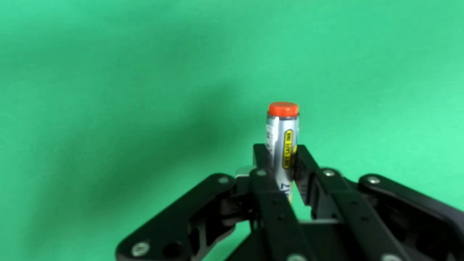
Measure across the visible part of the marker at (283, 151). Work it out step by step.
Real span ≈ 1.6 cm
Opposite edges: (268, 151), (295, 151)
Span in the image = 295 − 268 = 27 px
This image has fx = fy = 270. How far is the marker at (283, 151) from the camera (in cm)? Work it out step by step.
Distance from the camera = focal length × real span / span in the image = 270 × 1.6 / 27 = 16.0 cm
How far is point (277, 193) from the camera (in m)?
0.103
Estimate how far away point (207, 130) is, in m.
0.268
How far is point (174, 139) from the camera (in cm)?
26.8
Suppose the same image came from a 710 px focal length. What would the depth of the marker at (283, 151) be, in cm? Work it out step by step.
Distance from the camera = focal length × real span / span in the image = 710 × 1.6 / 27 = 42.1 cm
